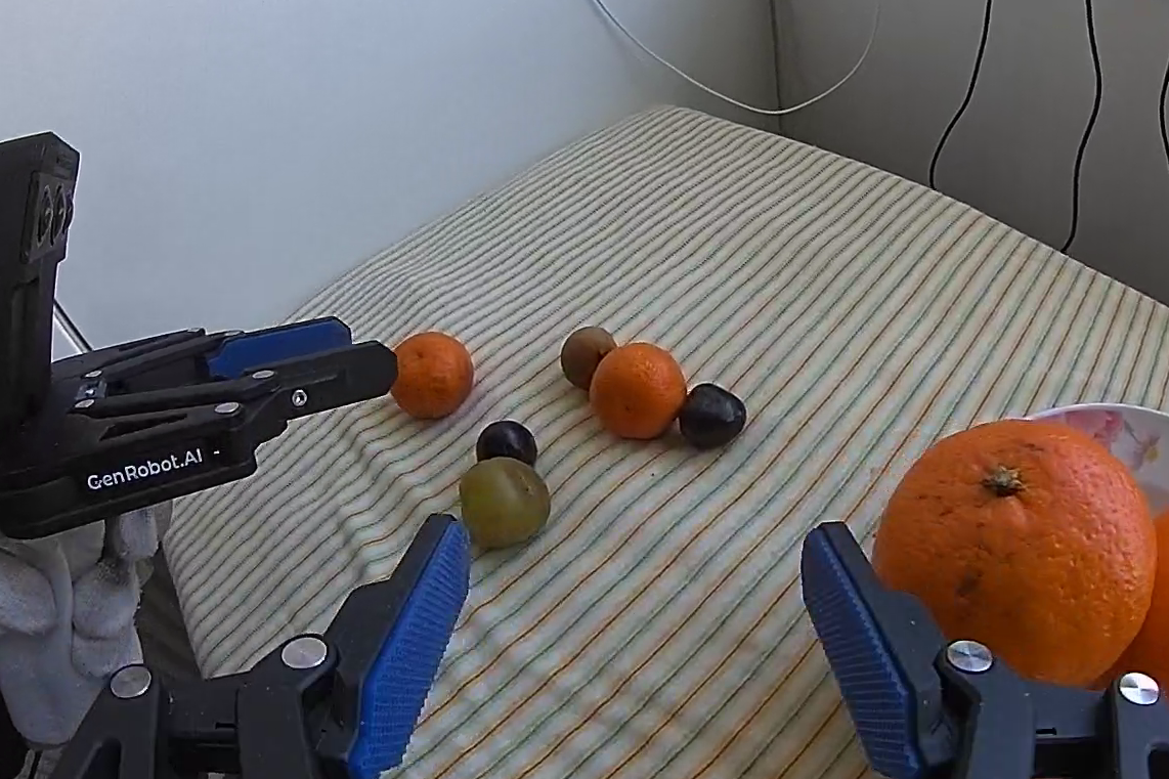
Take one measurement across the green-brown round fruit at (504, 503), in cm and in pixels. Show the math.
Real size ~ 3.1 cm
Endpoints: (491, 459), (516, 543)
Size in the image = sqrt((516 - 491)**2 + (543 - 459)**2) = 88 px
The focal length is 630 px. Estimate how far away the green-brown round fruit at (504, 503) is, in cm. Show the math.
Depth = focal length * real size / size in the image = 630 * 3.1 / 88 = 22.2 cm
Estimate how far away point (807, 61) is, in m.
0.517
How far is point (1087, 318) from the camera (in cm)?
24.7
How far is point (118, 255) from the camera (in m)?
0.275
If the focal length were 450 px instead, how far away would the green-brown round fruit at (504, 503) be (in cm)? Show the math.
Depth = focal length * real size / size in the image = 450 * 3.1 / 88 = 15.9 cm
